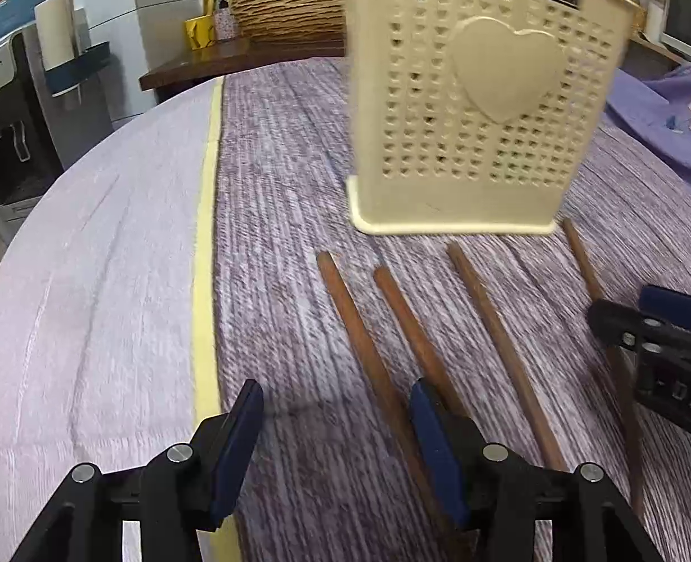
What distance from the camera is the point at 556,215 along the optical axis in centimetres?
20.5

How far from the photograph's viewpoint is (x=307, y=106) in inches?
12.82

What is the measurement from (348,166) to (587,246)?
17.3cm

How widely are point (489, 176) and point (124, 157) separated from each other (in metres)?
0.318

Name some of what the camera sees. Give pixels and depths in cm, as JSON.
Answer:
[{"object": "cream perforated utensil holder", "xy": [482, 119], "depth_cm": 13.8}]

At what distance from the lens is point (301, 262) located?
17.4cm

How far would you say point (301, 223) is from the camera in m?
0.194

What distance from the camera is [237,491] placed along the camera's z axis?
7.2 cm

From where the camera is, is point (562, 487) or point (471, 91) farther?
point (471, 91)

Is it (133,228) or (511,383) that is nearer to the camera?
(511,383)

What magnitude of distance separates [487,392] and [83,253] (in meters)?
0.248

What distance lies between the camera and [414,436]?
0.115 m

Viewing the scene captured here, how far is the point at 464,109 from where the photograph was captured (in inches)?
5.31

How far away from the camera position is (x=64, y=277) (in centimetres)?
17.0

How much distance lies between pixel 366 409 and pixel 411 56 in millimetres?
138

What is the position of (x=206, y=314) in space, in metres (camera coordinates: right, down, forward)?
(-0.065, 0.015, 0.151)

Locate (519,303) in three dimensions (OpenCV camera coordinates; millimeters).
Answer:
(86, 10, 155)

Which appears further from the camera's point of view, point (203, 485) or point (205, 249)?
point (205, 249)
